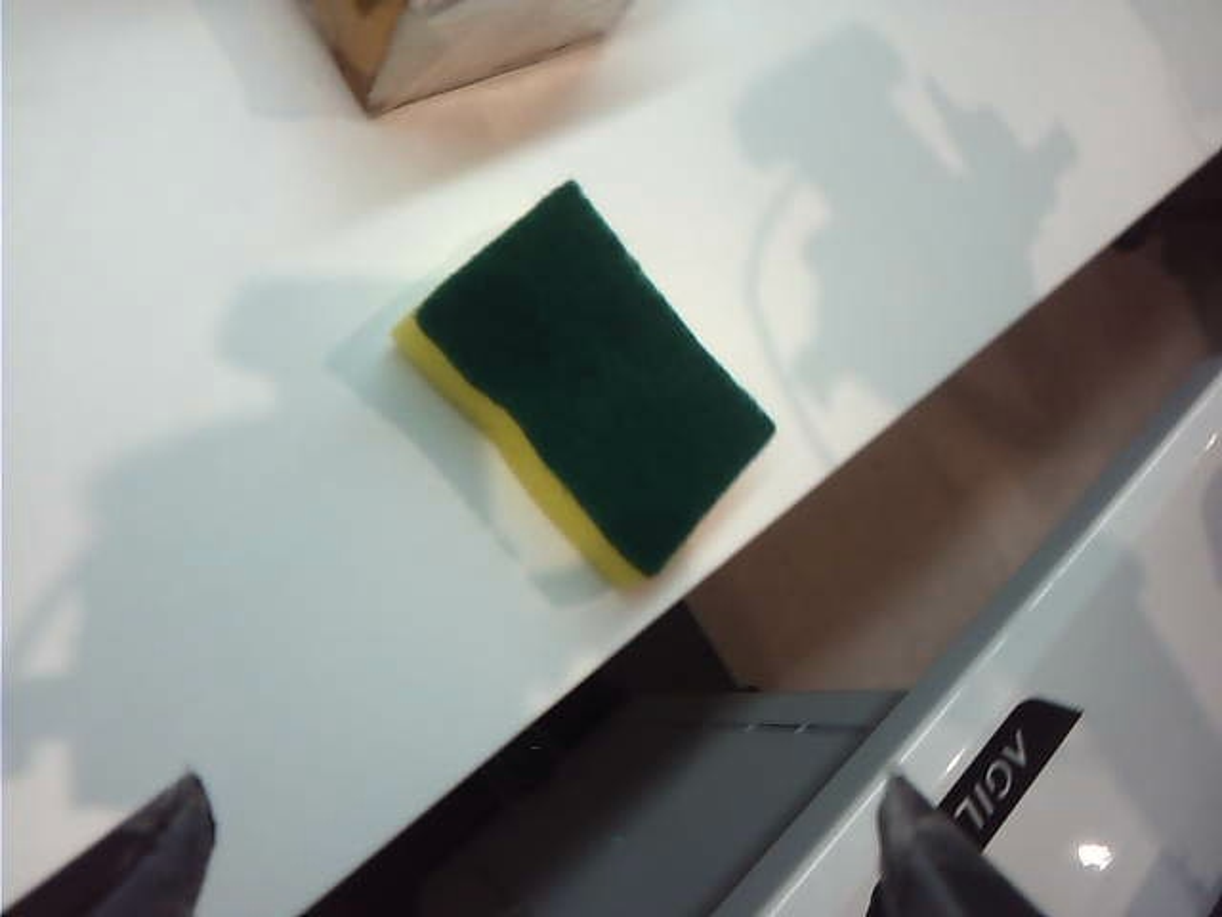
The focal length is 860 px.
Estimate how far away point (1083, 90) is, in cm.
43.5
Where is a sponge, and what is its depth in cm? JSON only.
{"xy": [548, 339], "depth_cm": 25.4}
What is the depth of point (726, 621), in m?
1.087
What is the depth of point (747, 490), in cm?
30.9
